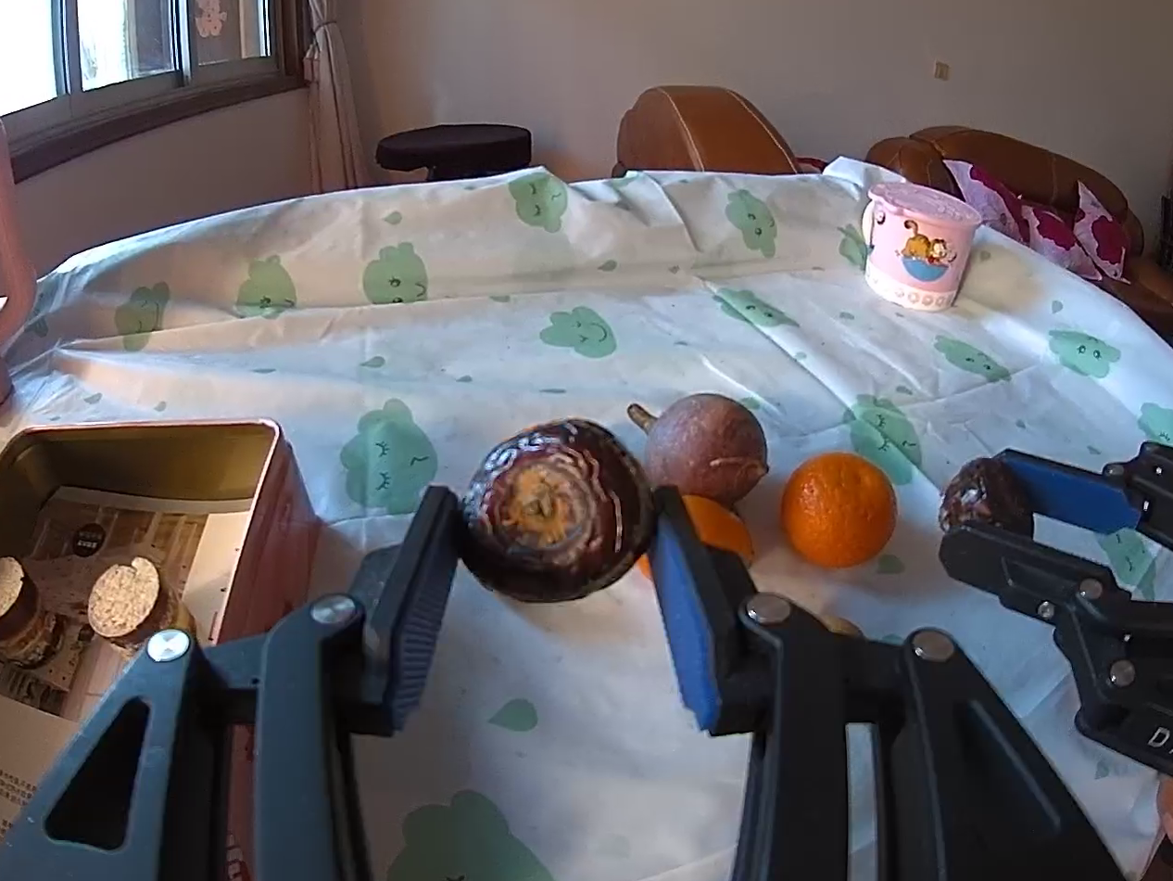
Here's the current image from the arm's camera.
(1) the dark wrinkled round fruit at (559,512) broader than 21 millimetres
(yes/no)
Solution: yes
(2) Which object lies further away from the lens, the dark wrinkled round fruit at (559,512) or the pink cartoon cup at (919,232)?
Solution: the pink cartoon cup
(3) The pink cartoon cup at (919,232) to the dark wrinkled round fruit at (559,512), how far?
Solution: 39.7 centimetres
